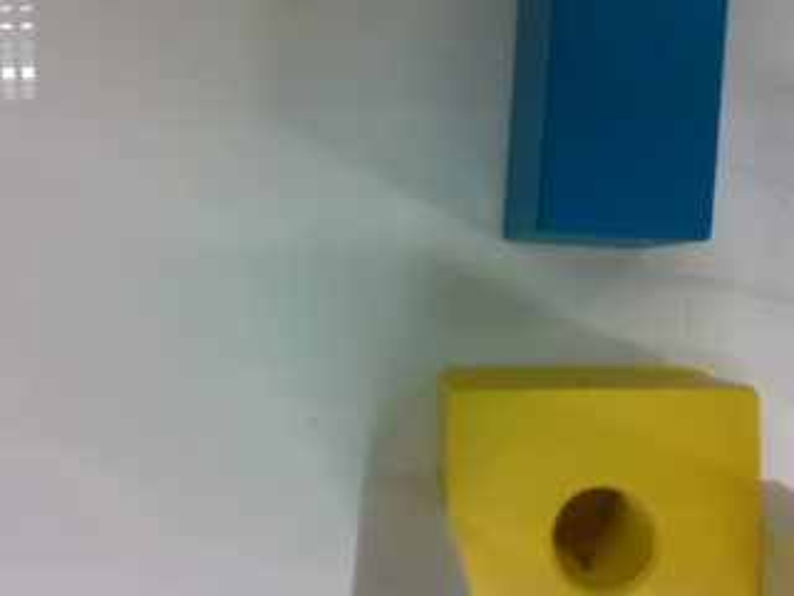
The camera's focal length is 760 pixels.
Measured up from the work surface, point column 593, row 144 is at 3 cm.
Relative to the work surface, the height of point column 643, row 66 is 3 cm.
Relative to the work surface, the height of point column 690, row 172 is 3 cm.
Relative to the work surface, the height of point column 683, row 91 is 3 cm.
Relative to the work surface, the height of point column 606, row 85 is 3 cm.
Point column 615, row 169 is 3 cm above the work surface.
